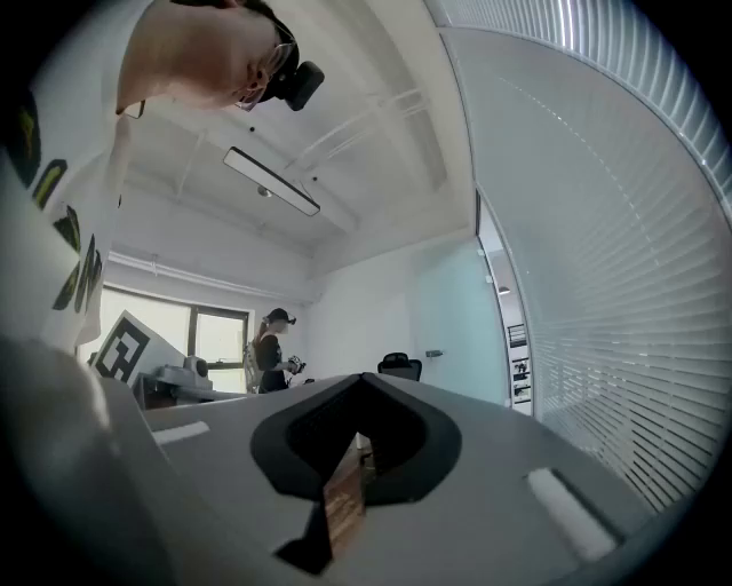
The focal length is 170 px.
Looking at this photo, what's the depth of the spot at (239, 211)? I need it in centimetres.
240.5 centimetres.
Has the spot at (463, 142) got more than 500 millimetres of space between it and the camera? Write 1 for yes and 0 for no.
1
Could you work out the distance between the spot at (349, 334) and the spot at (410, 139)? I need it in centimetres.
294.3 centimetres
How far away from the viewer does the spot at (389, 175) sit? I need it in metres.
About 2.359 metres.
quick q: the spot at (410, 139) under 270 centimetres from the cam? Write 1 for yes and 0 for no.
1
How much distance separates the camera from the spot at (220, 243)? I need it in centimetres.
218.4 centimetres or so.
